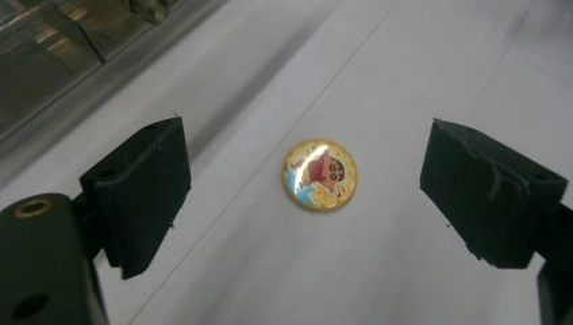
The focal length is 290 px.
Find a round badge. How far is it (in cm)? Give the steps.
Pixel: (319, 165)
Opposite edges: (283, 175), (357, 175)
Size in the image = 357 − 283 = 74 px
Actual size ≈ 4.3 cm
Depth = focal length × actual size / size in the image = 290 × 4.3 / 74 = 16.9 cm
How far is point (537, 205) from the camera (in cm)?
6.4
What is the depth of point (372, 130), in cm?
19.0
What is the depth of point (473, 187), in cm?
7.5
